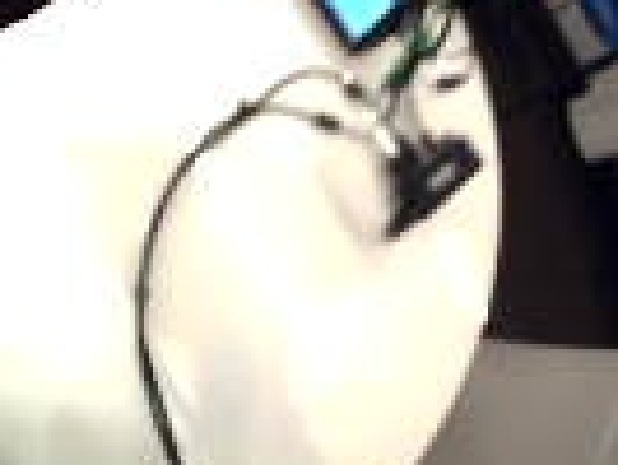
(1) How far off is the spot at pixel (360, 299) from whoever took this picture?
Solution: Close to 0.329 m.
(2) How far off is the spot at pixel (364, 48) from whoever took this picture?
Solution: Close to 0.342 m.
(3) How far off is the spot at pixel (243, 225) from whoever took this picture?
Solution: Close to 0.284 m.
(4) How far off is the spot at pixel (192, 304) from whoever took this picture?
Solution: Close to 0.260 m.
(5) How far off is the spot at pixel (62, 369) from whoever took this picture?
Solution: Close to 0.209 m.
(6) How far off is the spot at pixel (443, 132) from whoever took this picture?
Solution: Close to 0.410 m.
